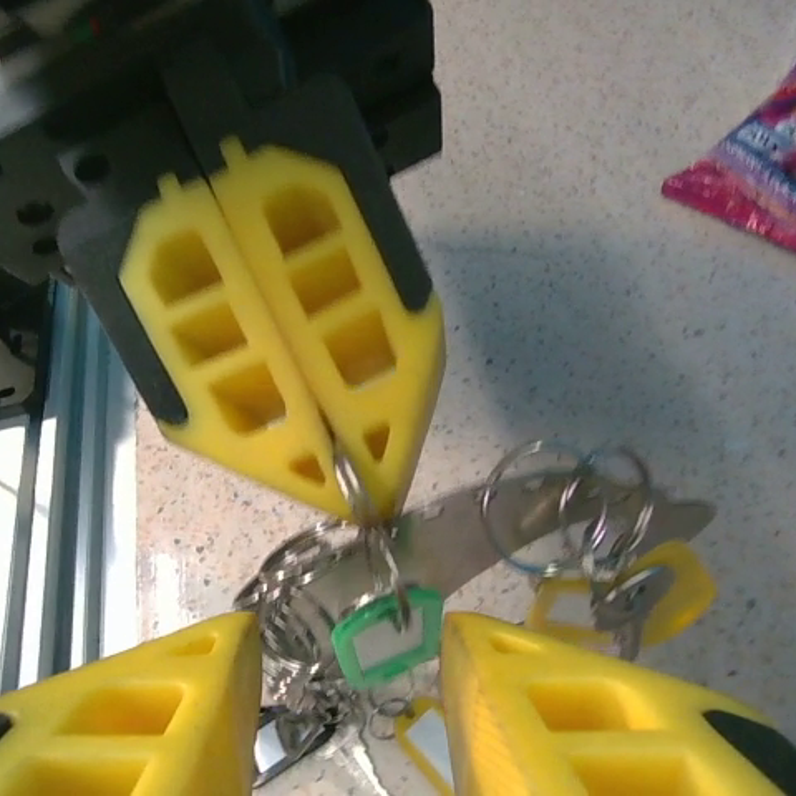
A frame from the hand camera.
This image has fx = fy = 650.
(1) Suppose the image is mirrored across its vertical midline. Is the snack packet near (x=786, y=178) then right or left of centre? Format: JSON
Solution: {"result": "left"}
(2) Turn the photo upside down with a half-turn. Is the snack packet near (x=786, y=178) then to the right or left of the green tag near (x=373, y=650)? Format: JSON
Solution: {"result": "left"}
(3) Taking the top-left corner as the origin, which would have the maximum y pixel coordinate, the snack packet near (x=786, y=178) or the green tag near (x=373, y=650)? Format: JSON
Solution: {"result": "the green tag"}
